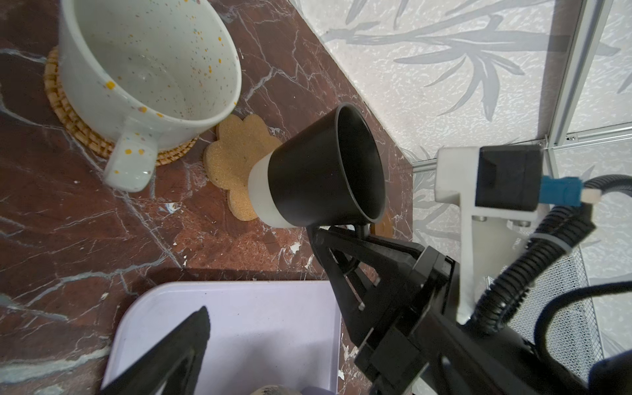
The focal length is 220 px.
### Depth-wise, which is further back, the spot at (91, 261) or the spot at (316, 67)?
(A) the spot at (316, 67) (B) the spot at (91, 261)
(A)

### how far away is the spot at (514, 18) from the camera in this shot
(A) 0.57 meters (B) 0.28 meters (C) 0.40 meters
(C)

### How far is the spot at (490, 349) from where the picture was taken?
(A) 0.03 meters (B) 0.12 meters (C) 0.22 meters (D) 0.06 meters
(B)

